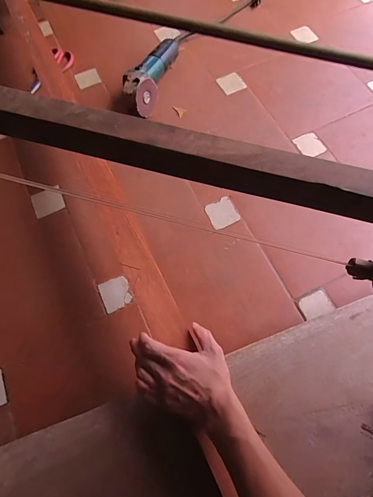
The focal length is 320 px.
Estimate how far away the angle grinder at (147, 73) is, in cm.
91.9
